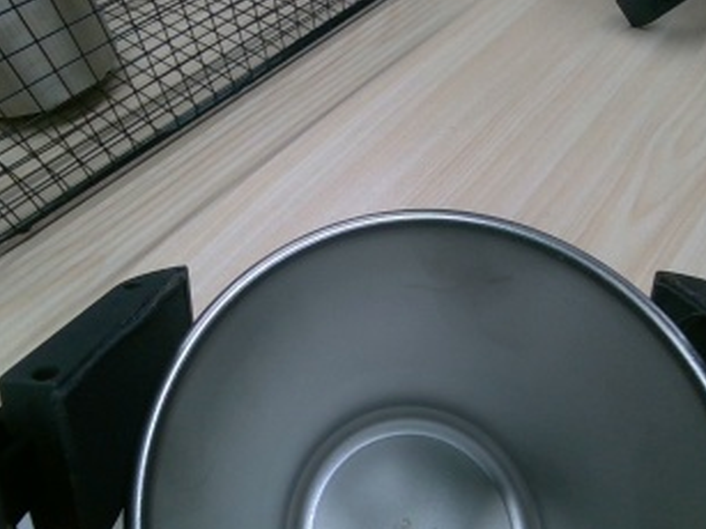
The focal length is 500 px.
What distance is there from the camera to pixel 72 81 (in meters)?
0.27

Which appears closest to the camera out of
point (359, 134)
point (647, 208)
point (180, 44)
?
point (647, 208)

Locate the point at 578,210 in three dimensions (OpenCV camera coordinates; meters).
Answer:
(0.102, -0.025, 0.222)

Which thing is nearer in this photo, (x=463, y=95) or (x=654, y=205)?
(x=654, y=205)

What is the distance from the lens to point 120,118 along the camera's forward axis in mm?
279

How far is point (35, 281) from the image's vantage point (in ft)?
0.72

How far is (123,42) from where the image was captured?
32.5 centimetres

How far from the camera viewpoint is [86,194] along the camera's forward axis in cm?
24.9

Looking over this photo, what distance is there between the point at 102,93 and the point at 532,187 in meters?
0.24

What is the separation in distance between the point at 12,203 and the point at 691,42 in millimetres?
383

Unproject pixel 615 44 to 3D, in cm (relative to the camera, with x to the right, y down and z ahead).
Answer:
(15.8, -13.3, 29.4)

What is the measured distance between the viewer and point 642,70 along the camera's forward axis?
0.28 metres

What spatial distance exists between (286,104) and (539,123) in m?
0.14

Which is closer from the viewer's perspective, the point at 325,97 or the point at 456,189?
the point at 456,189

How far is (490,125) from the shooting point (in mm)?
259

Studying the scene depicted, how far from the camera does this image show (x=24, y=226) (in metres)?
0.23

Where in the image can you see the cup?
(449,380)

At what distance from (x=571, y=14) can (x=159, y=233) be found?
0.28 m
